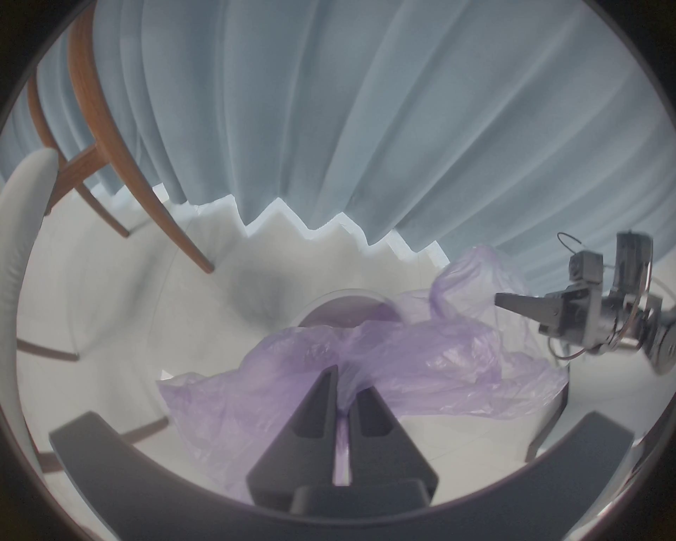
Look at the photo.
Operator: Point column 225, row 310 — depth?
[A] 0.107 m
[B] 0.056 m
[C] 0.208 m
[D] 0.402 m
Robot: [D] 0.402 m
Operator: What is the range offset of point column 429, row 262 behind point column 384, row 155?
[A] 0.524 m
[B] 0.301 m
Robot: [B] 0.301 m
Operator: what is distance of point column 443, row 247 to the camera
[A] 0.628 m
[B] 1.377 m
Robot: [A] 0.628 m
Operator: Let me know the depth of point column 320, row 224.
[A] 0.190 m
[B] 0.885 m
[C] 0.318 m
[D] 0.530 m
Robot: [D] 0.530 m
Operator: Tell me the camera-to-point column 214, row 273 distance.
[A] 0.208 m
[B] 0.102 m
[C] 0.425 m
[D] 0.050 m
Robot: [C] 0.425 m
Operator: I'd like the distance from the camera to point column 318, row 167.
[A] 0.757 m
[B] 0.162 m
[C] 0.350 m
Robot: [C] 0.350 m
